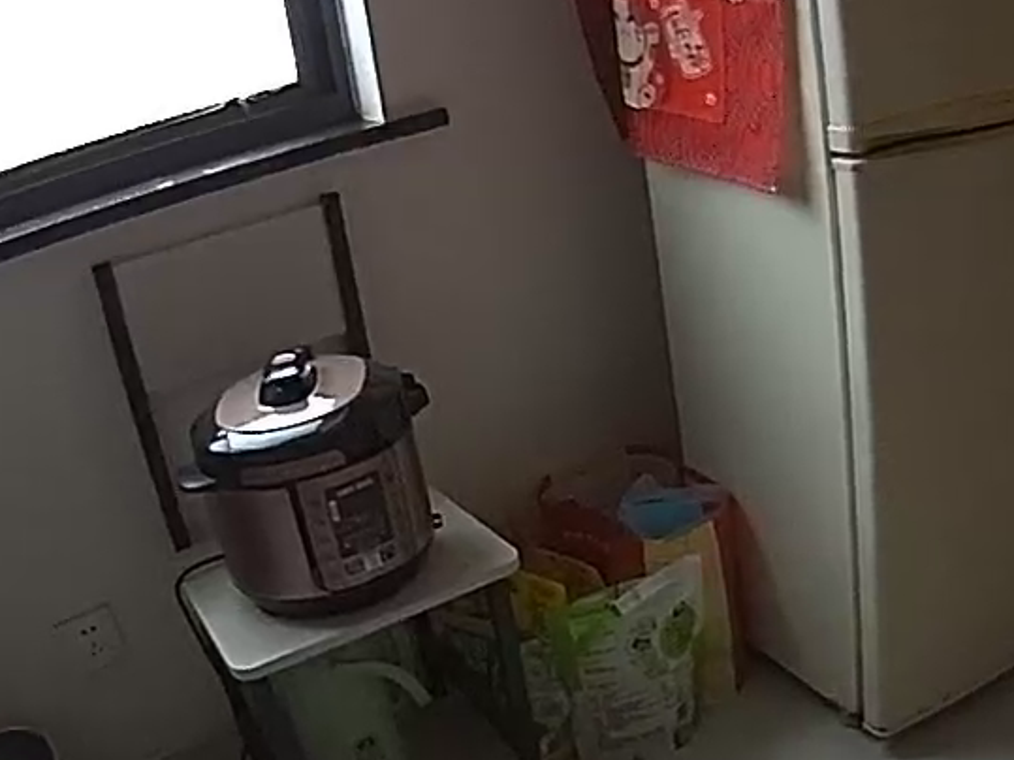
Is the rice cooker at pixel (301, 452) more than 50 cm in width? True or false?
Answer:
False.
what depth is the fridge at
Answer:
Along the camera's viewing axis, the fridge is 137 cm out.
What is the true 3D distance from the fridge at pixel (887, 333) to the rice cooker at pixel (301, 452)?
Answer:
The estimated distance from the rice cooker at pixel (301, 452) to the fridge at pixel (887, 333) is 70 cm.
